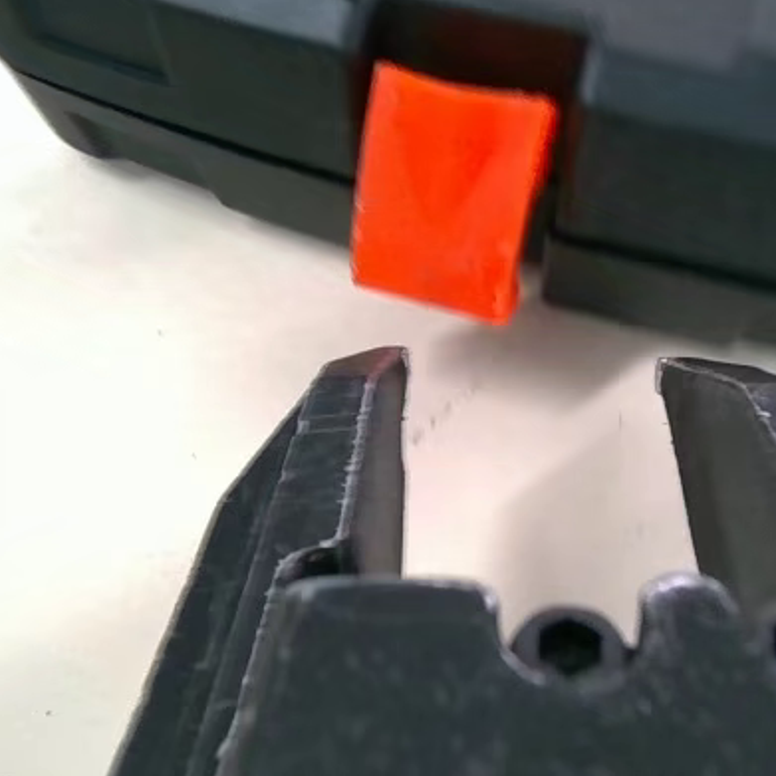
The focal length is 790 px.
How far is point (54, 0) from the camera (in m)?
0.13
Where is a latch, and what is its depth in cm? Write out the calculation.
Position in the image: (455, 187)
Opposite edges: (423, 302), (467, 86)
Size in pixels = √((467 − 423)² + (302 − 86)²) = 220 px
Real size ≈ 3.3 cm
Distance = focal length × real size / size in pixels = 790 × 3.3 / 220 = 11.8 cm
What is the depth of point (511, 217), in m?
0.12
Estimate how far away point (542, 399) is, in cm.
14.7
